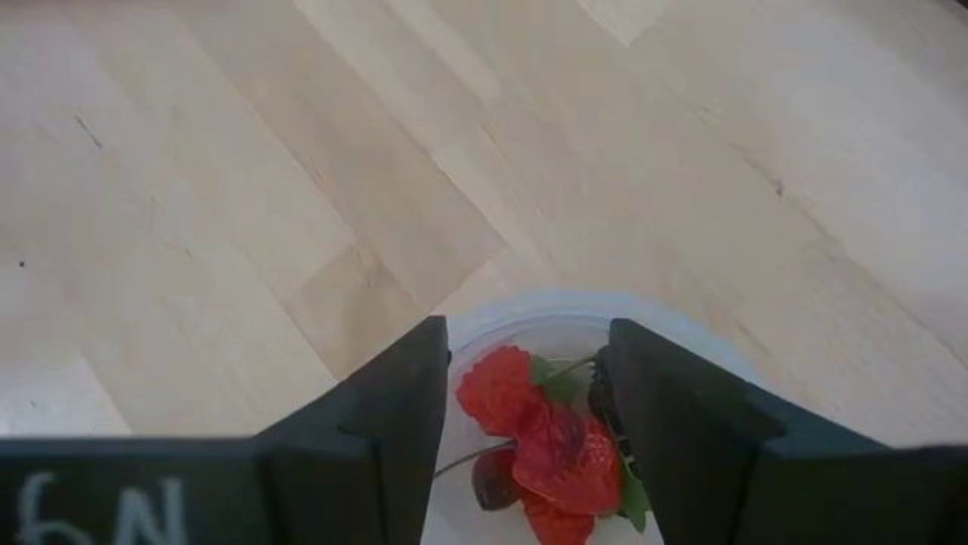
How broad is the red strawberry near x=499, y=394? 2.5 centimetres
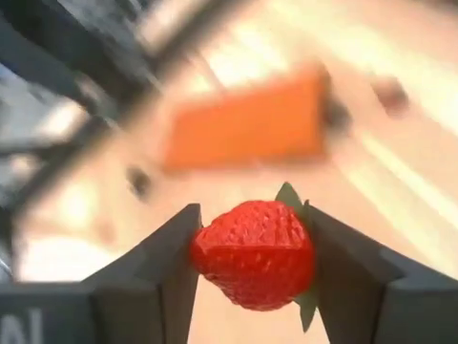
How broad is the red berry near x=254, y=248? 2.8 centimetres
